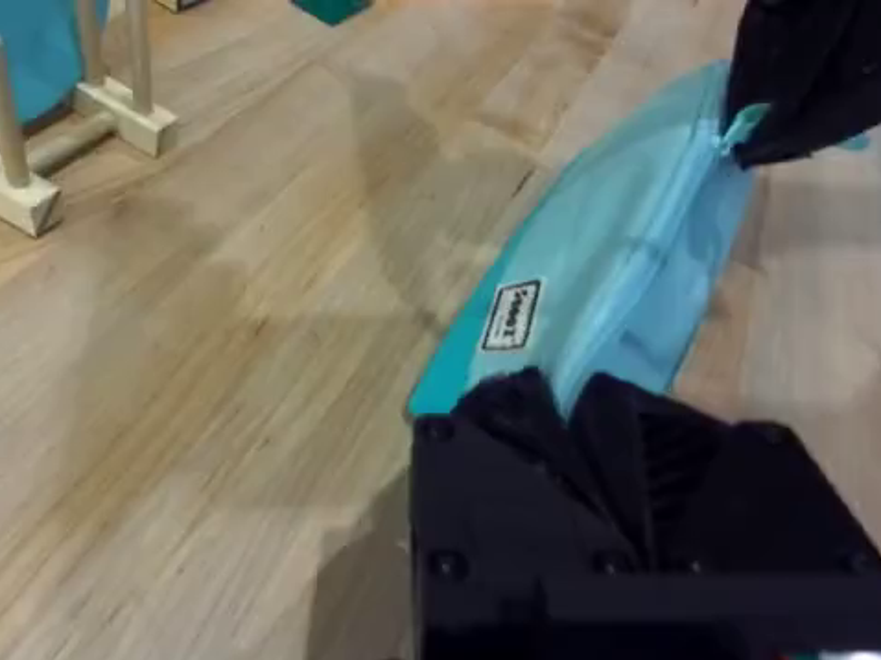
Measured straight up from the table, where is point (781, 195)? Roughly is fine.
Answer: It's 0.00m up.
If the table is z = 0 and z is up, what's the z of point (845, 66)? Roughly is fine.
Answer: Its height is 0.13m.
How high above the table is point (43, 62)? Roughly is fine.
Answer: Its height is 0.03m.
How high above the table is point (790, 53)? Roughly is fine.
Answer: It's 0.13m up.
